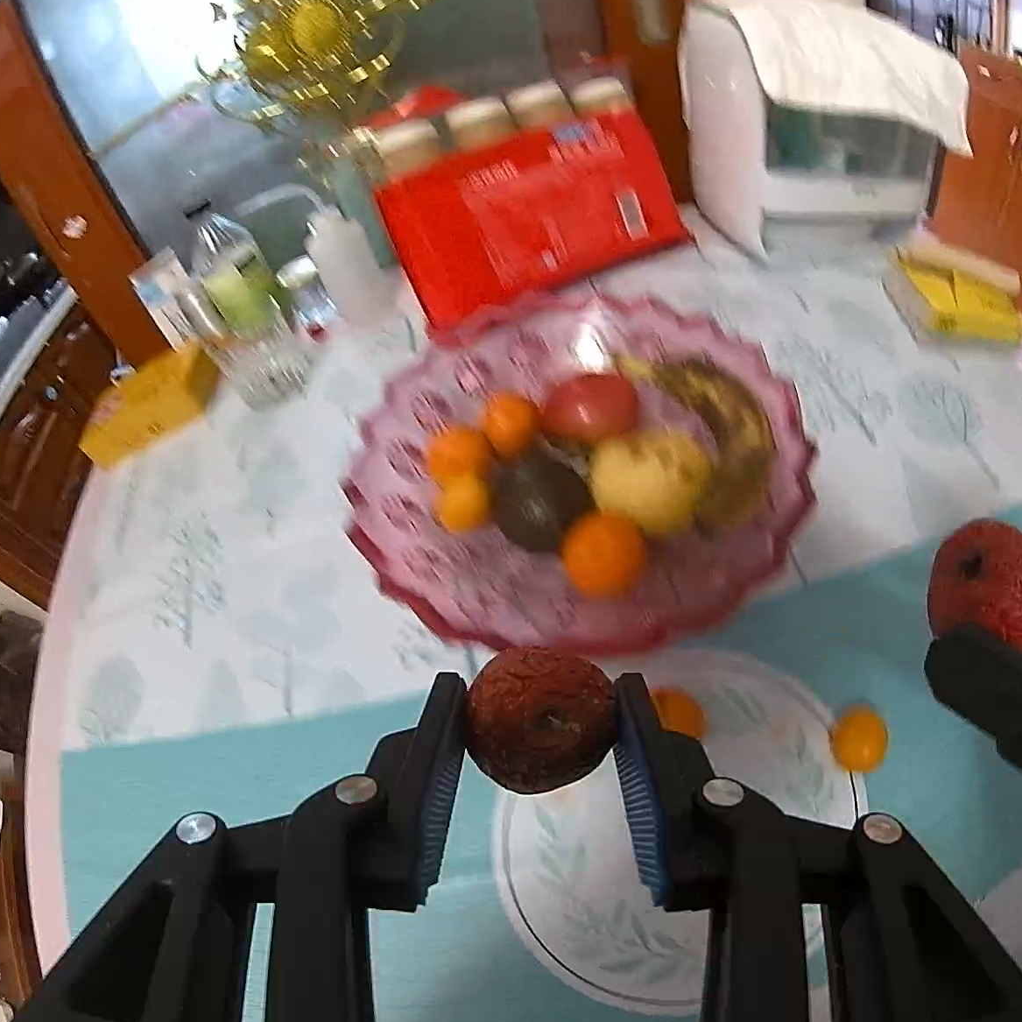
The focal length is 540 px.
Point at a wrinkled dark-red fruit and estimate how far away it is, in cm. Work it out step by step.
Location: (540, 713)
Edge pixels: (468, 720), (614, 720)
Size in pixels = 614 - 468 = 146 px
Actual size ~ 3.0 cm
Distance from the camera = focal length * actual size / size in pixels = 540 * 3.0 / 146 = 11.1 cm
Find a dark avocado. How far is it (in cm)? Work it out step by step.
Location: (540, 496)
Edge pixels: (508, 539), (566, 466)
Size in pixels = sqrt((566 - 508)**2 + (539 - 466)**2) = 93 px
Actual size ~ 5.4 cm
Distance from the camera = focal length * actual size / size in pixels = 540 * 5.4 / 93 = 31.4 cm
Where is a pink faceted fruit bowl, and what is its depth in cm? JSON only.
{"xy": [472, 587], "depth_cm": 29.8}
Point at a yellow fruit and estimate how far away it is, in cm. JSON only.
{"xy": [862, 733], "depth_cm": 22.7}
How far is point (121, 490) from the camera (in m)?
0.476
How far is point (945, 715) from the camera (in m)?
0.241
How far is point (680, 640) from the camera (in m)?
0.299
